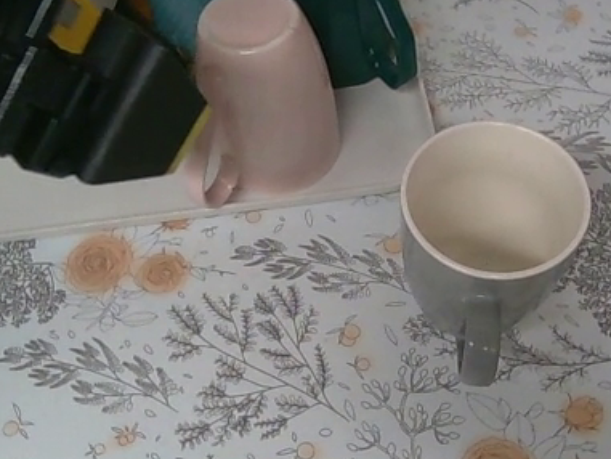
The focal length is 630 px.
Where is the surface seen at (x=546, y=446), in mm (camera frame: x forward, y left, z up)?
(301, -121, -109)

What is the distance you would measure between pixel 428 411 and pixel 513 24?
0.298m

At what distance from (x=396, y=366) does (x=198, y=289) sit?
12.5 centimetres

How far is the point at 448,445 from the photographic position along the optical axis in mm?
308

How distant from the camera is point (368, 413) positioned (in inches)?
12.65

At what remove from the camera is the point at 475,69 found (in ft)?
1.446

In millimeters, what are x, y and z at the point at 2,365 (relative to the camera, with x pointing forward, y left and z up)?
(361, 171, -77)

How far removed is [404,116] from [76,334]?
0.246 m

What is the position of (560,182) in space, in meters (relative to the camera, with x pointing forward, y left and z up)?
(0.276, -0.115, 0.021)

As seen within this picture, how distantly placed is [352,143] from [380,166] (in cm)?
2.7

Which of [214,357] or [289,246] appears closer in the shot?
[214,357]

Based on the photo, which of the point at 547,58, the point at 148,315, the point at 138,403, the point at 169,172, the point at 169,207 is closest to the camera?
the point at 169,172

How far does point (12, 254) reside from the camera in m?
0.401

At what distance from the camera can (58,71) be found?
225mm

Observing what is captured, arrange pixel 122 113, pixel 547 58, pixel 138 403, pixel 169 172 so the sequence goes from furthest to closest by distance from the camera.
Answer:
pixel 547 58
pixel 138 403
pixel 169 172
pixel 122 113

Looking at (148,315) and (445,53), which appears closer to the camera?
(148,315)

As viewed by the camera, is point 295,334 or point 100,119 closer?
point 100,119

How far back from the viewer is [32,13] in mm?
219

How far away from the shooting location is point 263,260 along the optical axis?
1.238 feet

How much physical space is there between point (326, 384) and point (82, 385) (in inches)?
5.30

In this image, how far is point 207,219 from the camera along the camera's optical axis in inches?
15.68

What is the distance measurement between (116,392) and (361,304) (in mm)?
143

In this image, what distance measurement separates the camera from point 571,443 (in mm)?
300
